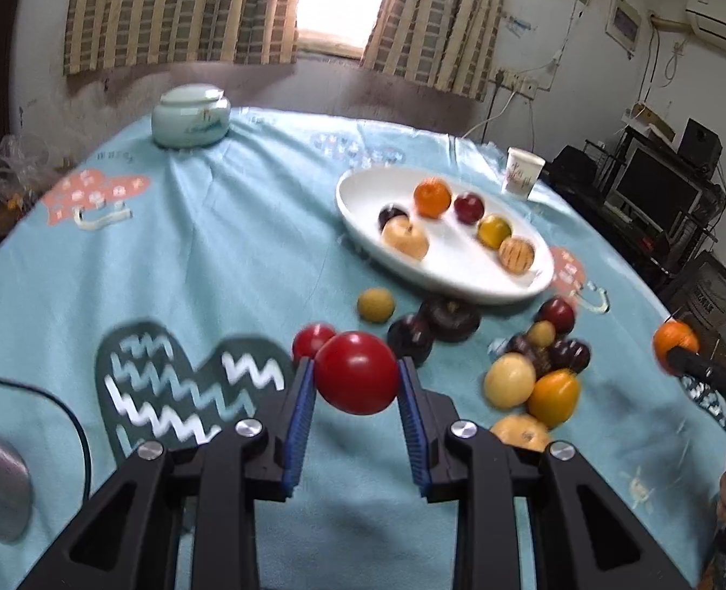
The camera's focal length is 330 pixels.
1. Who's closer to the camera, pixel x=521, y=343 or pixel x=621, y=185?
pixel x=521, y=343
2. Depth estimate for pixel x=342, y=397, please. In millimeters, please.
approximately 112 mm
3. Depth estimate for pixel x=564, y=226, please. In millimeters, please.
approximately 492 mm
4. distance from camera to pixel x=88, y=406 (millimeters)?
approximately 140 mm
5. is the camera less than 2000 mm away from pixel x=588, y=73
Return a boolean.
true
